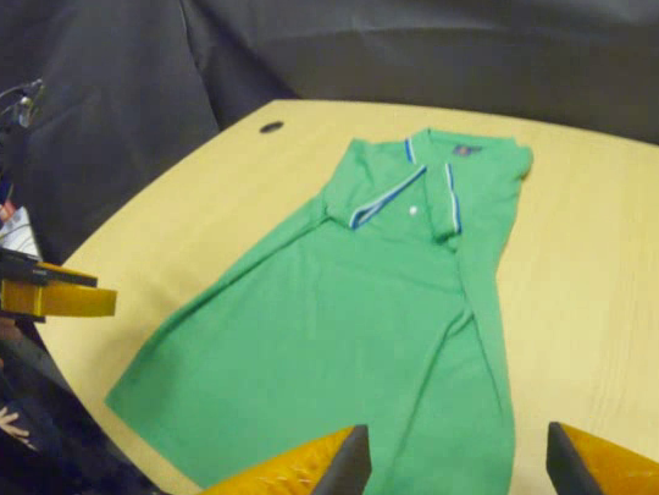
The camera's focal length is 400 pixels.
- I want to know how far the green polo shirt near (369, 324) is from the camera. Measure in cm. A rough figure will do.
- 34cm
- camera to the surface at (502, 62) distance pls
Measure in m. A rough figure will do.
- 0.54m
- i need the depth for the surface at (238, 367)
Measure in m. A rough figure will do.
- 0.35m
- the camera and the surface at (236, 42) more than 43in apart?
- No
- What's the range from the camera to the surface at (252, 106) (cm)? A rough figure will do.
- 97cm
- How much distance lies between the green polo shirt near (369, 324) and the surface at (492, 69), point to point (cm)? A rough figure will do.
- 53cm
